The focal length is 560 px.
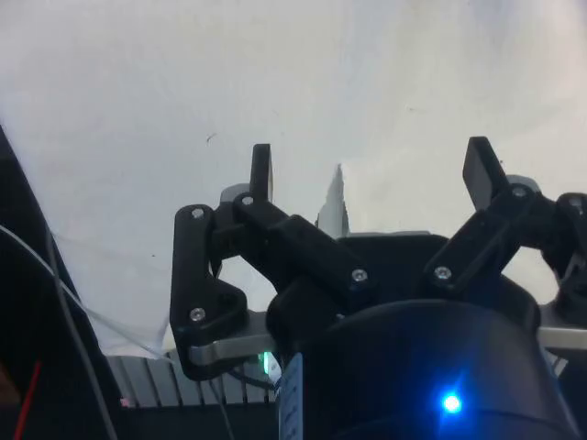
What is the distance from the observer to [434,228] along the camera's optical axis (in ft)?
2.420

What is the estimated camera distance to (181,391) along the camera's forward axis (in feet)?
3.353

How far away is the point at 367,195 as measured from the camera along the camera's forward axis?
2.275 feet

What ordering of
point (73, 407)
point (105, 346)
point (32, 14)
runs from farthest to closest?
point (73, 407)
point (105, 346)
point (32, 14)

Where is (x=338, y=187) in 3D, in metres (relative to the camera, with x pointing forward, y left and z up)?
(0.683, -0.053, 0.052)

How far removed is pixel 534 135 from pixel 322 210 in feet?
0.857

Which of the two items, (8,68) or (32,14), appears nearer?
(32,14)

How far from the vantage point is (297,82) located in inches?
22.99

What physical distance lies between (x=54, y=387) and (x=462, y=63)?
1.706 metres

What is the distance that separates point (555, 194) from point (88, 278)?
64.0cm

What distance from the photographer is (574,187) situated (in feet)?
2.288

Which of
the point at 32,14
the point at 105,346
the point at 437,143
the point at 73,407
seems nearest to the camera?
the point at 32,14

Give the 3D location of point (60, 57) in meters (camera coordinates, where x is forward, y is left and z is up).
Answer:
(0.558, 0.233, 0.171)

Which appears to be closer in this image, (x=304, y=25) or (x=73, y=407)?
(x=304, y=25)

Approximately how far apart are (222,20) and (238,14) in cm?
1.7

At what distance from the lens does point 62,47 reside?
0.551 meters

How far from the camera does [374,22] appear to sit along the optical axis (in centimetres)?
53.8

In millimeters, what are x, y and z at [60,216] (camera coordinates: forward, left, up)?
(715, 300, 17)

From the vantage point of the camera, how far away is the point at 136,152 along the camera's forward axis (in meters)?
0.644

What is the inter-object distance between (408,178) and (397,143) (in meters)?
0.056

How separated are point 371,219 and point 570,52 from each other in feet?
0.942

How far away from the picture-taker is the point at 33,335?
1710mm

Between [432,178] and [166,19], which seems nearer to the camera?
[166,19]
